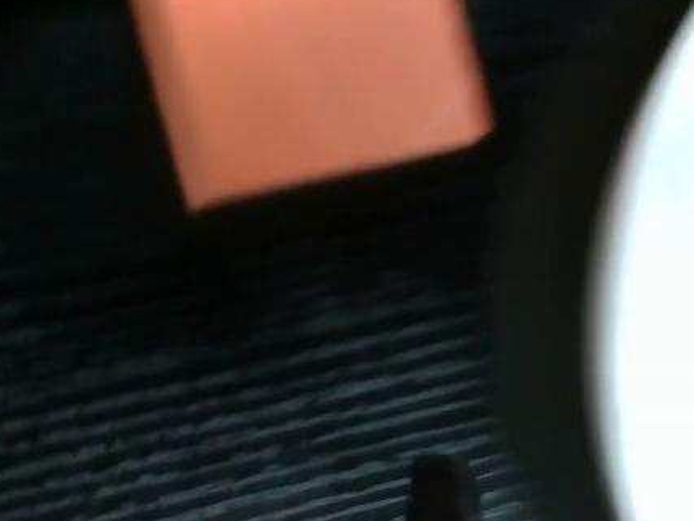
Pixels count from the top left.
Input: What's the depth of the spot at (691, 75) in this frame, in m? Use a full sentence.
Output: The spot at (691, 75) sits 0.17 m from the camera.
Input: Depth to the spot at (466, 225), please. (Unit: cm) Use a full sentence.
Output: The estimated depth of the spot at (466, 225) from the camera is 17 cm.
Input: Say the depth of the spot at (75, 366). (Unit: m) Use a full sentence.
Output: The spot at (75, 366) appears at a camera distance of 0.15 m.
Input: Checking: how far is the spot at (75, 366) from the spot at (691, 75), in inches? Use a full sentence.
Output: Going straight from the spot at (75, 366) to the spot at (691, 75) covers 4 in.
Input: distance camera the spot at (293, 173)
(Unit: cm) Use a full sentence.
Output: The range from the camera to the spot at (293, 173) is 13 cm.
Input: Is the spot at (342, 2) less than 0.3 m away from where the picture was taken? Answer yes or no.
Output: Yes
